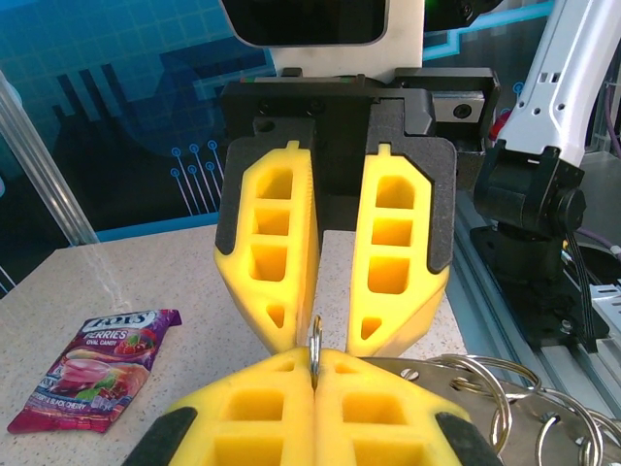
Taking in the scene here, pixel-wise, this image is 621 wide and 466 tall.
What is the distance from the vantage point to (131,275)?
61.0 centimetres

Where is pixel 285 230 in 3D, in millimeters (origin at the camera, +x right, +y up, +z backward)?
(-7, 1, -114)

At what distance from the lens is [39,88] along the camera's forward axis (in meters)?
0.665

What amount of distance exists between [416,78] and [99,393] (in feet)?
1.372

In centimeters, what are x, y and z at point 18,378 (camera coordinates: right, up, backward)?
(-35.6, -17.8, -45.6)

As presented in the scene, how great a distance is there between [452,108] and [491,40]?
55.7cm

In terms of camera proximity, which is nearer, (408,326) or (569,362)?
(408,326)

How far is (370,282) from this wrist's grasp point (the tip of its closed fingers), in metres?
0.029

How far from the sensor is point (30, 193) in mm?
716

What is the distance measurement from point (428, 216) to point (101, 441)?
1.308 feet

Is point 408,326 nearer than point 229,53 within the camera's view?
Yes

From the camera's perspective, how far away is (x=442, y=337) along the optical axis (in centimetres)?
37.6

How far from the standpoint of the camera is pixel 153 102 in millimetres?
666

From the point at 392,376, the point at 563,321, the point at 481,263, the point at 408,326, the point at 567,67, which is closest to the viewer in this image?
the point at 392,376

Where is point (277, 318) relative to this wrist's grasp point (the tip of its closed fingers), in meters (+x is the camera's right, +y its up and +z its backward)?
(-0.010, 0.011, -0.010)

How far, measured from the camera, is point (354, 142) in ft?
0.437

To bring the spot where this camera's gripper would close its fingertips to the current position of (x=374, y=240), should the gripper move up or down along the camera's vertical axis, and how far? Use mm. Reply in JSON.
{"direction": "up", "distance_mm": 32}

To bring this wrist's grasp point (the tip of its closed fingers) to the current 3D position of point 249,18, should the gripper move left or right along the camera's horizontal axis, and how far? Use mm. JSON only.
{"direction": "left", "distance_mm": 19}

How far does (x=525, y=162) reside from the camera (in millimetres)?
340

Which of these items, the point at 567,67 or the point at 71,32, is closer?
the point at 567,67

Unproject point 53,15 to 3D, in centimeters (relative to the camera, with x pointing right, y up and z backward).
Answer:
(-41.4, 35.0, -60.3)

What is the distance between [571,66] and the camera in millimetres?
311

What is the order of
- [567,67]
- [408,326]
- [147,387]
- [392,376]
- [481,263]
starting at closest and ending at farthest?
[392,376], [408,326], [567,67], [147,387], [481,263]

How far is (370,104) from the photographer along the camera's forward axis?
12.0 cm

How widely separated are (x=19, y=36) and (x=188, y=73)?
0.927 ft

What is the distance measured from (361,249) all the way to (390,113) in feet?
0.149

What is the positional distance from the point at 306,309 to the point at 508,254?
350 mm
